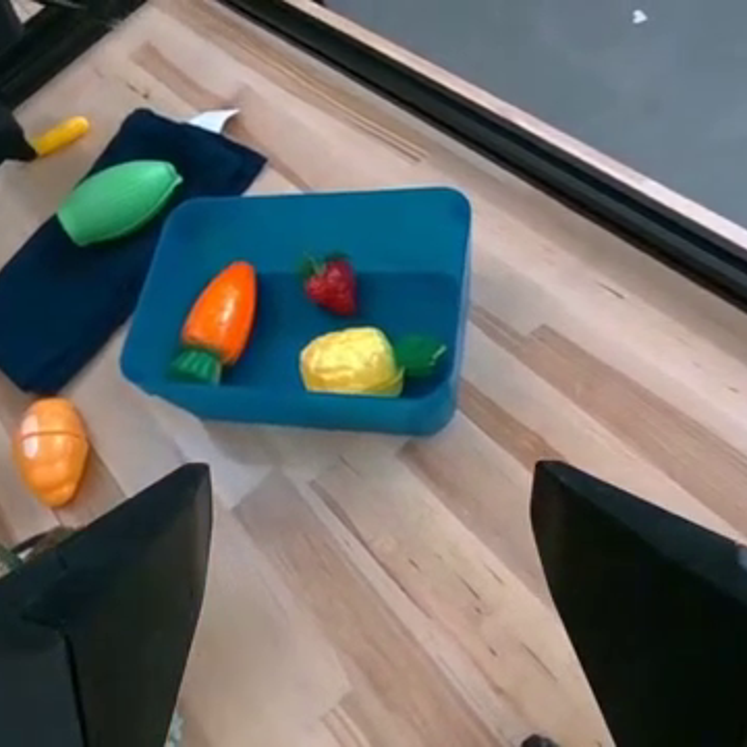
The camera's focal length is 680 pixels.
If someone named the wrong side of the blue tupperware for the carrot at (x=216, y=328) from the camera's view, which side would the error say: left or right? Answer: right
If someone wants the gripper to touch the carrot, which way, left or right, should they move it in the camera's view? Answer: left
